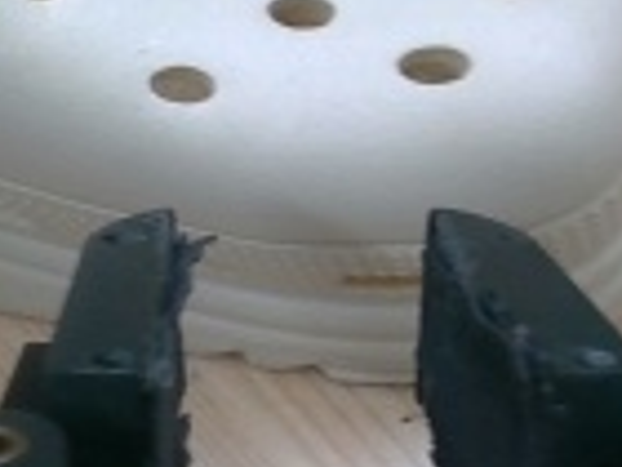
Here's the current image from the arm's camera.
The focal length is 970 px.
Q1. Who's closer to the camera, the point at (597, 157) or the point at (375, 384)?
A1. point at (597, 157)

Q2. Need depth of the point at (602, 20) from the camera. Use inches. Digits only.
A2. 5.7

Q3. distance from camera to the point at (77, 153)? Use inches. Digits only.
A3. 5.8

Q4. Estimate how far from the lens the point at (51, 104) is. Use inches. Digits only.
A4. 5.7

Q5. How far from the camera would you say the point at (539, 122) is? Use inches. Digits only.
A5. 5.5

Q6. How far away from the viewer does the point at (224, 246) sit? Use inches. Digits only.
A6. 6.2

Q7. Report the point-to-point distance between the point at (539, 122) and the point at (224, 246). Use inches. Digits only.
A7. 2.1

